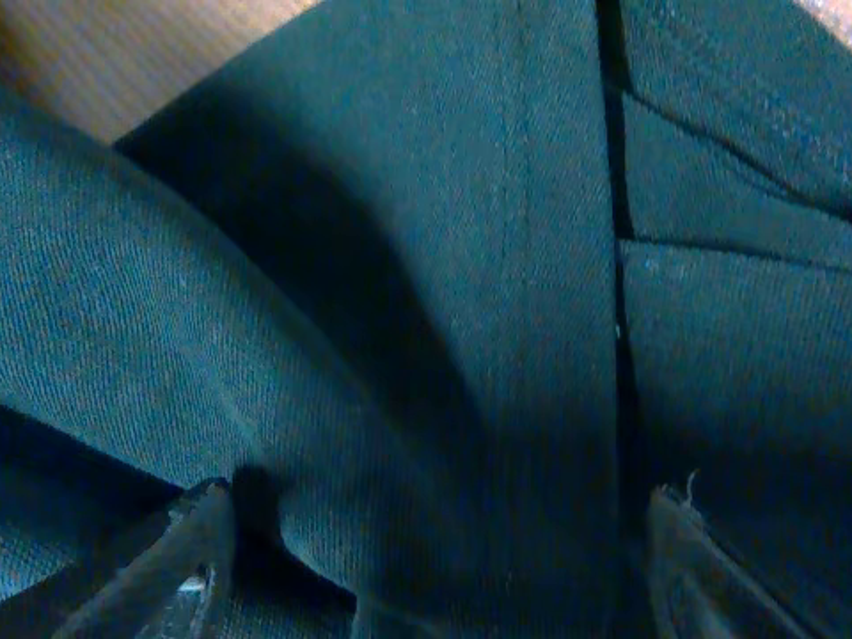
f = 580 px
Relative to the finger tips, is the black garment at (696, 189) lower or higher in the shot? Higher
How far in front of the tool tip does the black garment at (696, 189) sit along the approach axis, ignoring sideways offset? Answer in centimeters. Approximately 4.6 centimeters
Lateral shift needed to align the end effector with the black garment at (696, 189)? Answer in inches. Right: 2.1 inches
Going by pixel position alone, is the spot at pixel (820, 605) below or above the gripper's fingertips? Below
